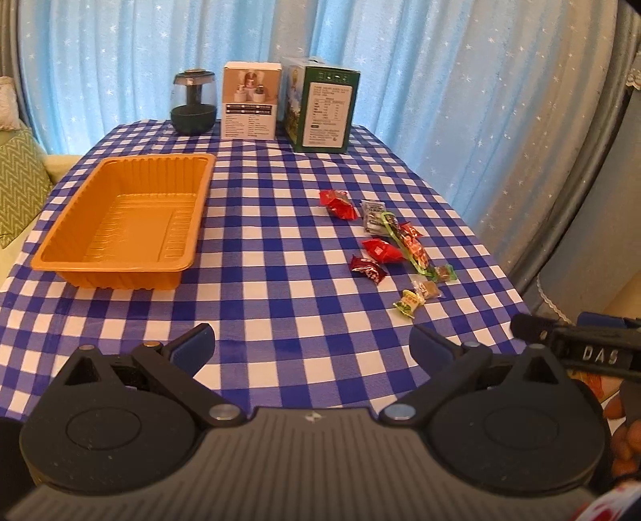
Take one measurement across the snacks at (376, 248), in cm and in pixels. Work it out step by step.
Real size ≈ 5.9 cm
Endpoints: (363, 240), (399, 263)
Size in the image = √((399 - 363)² + (263 - 240)²) = 43 px
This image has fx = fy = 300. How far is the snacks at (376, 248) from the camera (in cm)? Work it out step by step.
Distance = focal length · real size / size in the image = 300 · 5.9 / 43 = 41.2 cm
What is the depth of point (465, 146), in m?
0.917
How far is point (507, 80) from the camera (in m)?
0.748
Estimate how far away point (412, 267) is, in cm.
42.1
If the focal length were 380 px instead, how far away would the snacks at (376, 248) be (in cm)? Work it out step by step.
Distance = focal length · real size / size in the image = 380 · 5.9 / 43 = 52.1 cm
